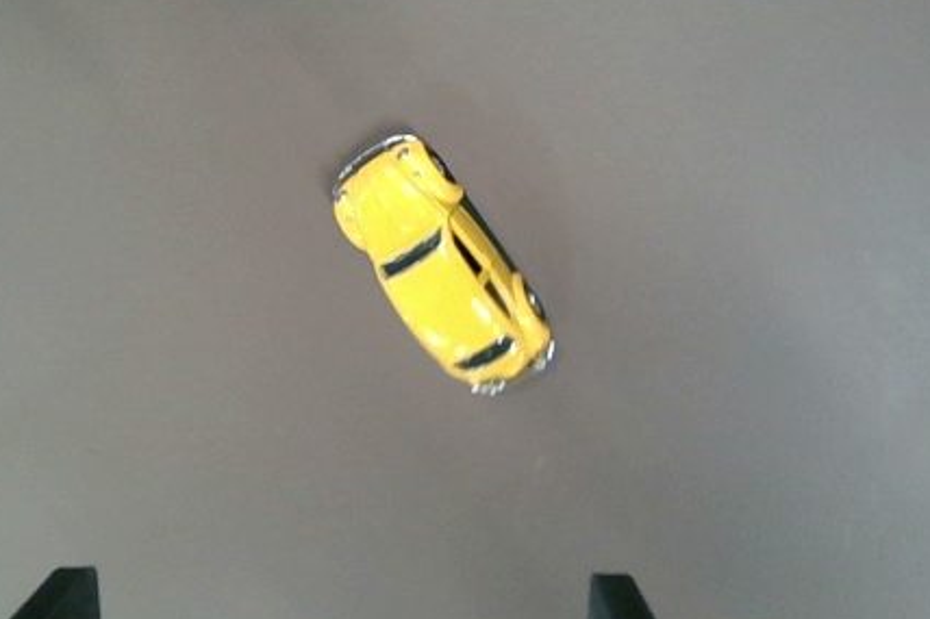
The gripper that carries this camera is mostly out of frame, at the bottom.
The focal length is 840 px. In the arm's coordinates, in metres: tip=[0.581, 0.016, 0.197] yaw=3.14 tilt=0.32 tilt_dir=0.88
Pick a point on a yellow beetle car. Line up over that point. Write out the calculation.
Yellow beetle car: at (453, 283)
Spot straight below the gripper: (463, 291)
Gap right in the image ≈ -0.004 m
Gap up in the image ≈ 0.002 m
Image right, in the arm's axes = (cos(yaw), sin(yaw)) = (cos(3.14), sin(3.14)) = (-1.000, 0.002)
Image up, in the arm's axes = (-sin(yaw), cos(yaw)) = (-0.002, -1.000)
Move = gap right × image right + gap up × image up = -0.004 × (-1.000, 0.002) + 0.002 × (-0.002, -1.000) = (0.004, -0.002) m
Target = tip + move = (0.581, 0.016) + (0.004, -0.002) = (0.585, 0.014) m
Distance to move = √(0.004² + (-0.002)²) = 0.004 m
Lined up before the move (within 0.02 m)? 0.004 < 0.02, so yes
